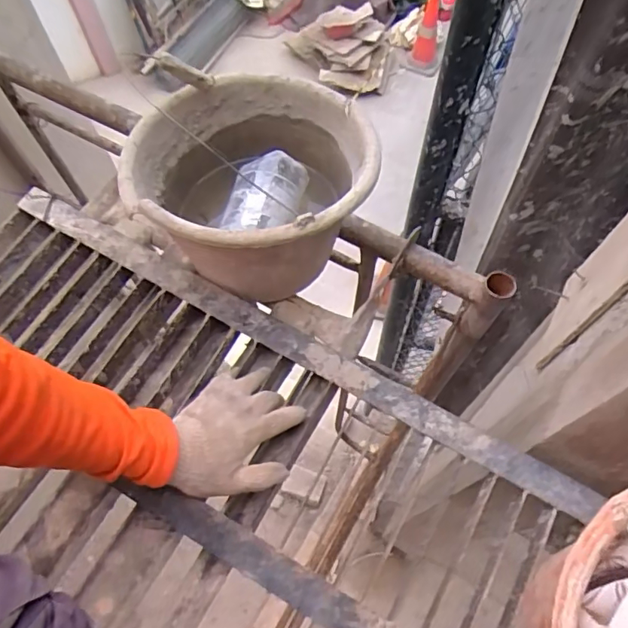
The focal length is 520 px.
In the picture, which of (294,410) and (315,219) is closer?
(315,219)

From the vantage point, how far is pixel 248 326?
0.671 m

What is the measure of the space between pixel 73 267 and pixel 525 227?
0.981 meters

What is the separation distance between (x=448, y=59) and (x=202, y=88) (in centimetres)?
60.0

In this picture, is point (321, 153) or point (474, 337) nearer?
point (321, 153)

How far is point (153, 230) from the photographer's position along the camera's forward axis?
0.801 m

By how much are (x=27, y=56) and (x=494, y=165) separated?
1149mm

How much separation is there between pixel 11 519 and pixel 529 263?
120.0 centimetres

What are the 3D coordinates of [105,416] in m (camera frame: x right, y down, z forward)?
(-0.198, 0.097, 0.492)

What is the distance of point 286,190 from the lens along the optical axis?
0.679 meters

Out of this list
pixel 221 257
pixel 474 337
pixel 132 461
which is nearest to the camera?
pixel 132 461

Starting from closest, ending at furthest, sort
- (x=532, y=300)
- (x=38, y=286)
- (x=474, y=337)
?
(x=38, y=286)
(x=474, y=337)
(x=532, y=300)

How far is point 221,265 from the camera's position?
645 millimetres

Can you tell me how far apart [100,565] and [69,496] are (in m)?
0.089

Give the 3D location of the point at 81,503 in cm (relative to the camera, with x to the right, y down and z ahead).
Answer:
(-27.5, 22.5, 61.4)

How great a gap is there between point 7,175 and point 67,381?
1059 millimetres

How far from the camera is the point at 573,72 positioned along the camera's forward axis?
88.9 cm

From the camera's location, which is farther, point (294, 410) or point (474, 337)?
point (474, 337)

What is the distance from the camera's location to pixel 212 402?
59.8cm

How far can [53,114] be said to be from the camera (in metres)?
1.050

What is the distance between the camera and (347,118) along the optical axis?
656 millimetres

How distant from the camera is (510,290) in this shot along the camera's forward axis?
2.407 ft

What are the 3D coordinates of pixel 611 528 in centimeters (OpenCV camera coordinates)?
(22.4, 16.2, 39.1)
